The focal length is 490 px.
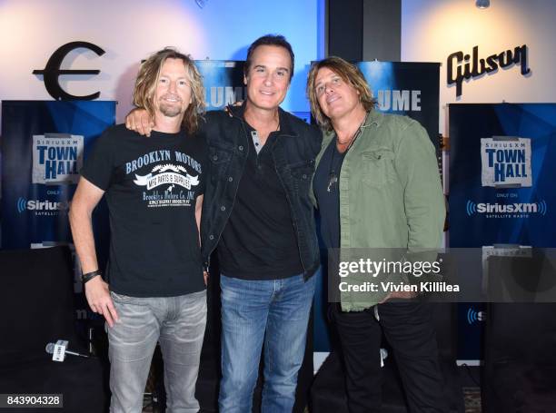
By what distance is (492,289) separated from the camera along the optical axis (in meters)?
2.59

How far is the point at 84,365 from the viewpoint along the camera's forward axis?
247 centimetres

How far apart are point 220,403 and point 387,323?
747mm

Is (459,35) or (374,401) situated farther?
(459,35)

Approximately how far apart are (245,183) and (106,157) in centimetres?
52

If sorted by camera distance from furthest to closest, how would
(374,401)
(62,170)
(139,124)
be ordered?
(62,170) → (374,401) → (139,124)

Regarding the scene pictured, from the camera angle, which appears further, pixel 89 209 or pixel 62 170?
pixel 62 170

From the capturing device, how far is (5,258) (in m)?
2.60

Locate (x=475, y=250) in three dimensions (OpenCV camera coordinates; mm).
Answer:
(1370, 309, 3430)

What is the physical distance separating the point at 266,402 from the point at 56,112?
257cm

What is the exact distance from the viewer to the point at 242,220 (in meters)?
1.92

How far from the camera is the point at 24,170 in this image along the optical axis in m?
3.53

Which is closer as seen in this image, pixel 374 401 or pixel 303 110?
pixel 374 401

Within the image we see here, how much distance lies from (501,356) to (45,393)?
2.22 m

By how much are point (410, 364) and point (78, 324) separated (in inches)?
99.0

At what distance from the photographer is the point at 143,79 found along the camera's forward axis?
178 cm

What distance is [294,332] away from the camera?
2.02m

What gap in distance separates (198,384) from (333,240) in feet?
3.60

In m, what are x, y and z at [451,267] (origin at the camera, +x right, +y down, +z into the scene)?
(1.12, 0.39, 3.17)

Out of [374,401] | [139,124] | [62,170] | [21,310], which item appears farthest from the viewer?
[62,170]

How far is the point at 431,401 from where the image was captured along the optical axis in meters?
1.88

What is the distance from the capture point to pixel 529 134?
335cm

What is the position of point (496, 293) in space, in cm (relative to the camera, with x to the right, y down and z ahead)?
(114, 46, 259)
